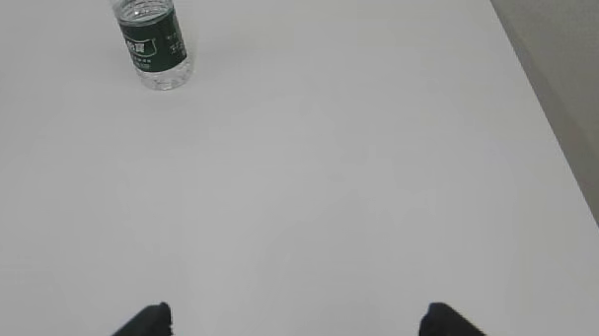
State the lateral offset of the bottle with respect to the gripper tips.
Left by 130mm.

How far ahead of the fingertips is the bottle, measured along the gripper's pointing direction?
About 429mm.

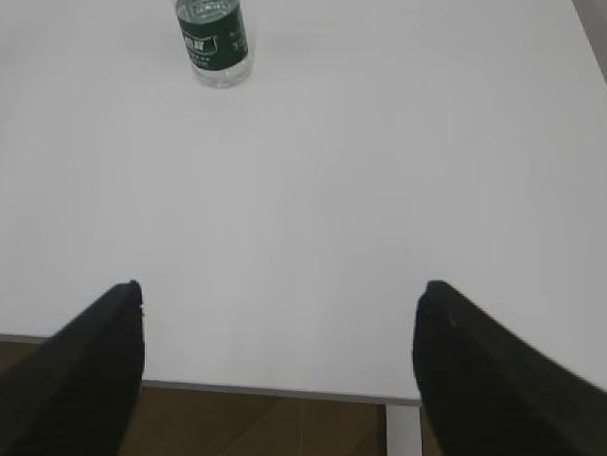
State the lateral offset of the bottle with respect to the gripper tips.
Left by 48mm.

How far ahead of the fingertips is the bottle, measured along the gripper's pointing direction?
About 383mm.

